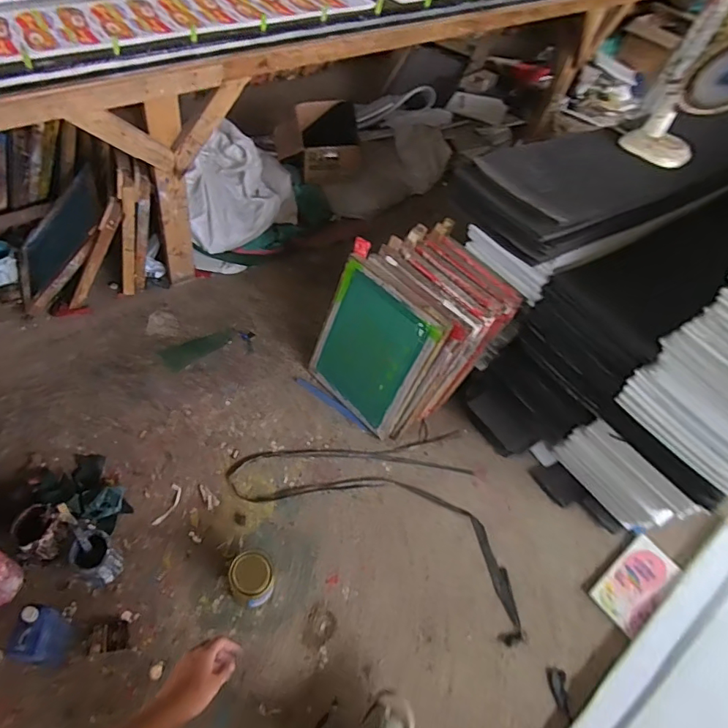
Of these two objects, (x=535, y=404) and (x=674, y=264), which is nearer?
(x=674, y=264)

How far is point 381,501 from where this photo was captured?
1.43m

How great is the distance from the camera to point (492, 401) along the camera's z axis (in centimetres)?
159.2

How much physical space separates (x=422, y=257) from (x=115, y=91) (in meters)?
0.94

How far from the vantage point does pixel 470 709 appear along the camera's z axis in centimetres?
118.4

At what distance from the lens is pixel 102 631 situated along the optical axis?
108.6 centimetres

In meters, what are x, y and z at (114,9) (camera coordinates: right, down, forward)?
(-0.757, -1.067, 1.349)

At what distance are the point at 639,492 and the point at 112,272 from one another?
1820mm

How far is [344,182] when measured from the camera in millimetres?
2334

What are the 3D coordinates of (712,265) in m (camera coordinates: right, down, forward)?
(0.725, -0.208, 1.140)

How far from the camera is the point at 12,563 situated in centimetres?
106.2

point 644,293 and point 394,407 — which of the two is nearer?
point 644,293

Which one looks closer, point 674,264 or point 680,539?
point 674,264

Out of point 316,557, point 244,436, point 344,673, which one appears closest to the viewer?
point 344,673

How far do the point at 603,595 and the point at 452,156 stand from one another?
202.5cm

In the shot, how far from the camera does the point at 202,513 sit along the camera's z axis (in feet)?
4.24

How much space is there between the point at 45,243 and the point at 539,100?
2380 millimetres

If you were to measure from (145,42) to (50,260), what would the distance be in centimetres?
81.8

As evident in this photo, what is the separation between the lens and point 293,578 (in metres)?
1.25

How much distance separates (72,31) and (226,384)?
110.6 cm

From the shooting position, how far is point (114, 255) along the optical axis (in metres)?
1.60

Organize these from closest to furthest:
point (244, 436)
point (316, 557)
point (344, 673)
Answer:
point (344, 673)
point (316, 557)
point (244, 436)

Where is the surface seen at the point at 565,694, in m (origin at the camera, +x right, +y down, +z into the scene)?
(0.471, 0.800, 1.247)
